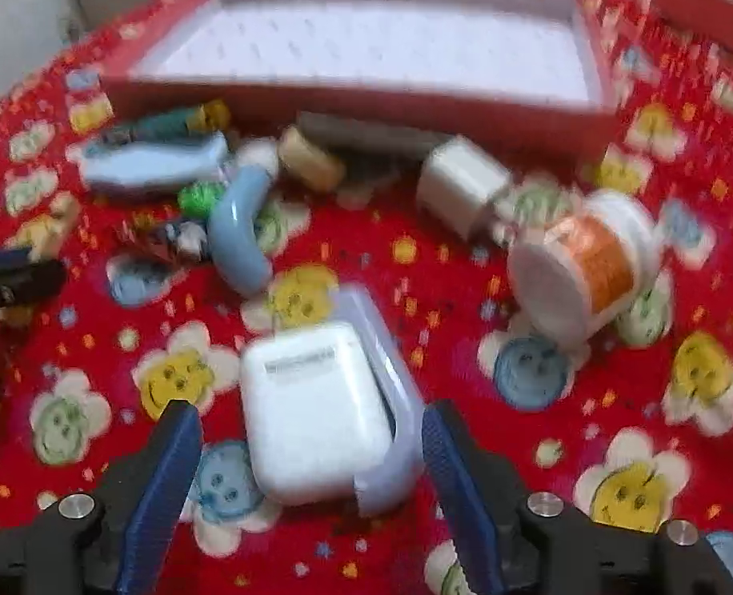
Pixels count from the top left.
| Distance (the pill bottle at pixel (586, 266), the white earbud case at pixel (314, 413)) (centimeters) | 9.3 |
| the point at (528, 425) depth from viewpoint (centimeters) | 15.3 |
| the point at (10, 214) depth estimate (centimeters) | 23.0 |
